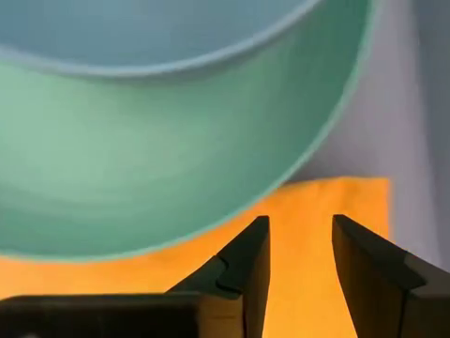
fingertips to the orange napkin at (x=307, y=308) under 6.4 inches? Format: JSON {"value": true}
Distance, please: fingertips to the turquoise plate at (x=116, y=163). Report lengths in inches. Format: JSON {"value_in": 3.7}
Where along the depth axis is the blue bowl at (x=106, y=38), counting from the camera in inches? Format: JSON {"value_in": 5.5}
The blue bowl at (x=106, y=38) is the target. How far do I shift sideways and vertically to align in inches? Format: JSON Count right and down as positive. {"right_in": -3.4, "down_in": -2.6}
